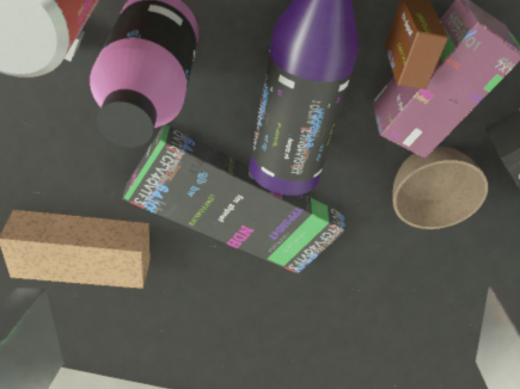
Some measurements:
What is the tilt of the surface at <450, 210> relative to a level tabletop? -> 75 deg
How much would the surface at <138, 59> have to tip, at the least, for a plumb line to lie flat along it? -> 32 deg
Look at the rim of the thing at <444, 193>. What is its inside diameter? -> 3 inches
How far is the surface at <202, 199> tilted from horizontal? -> 0 deg
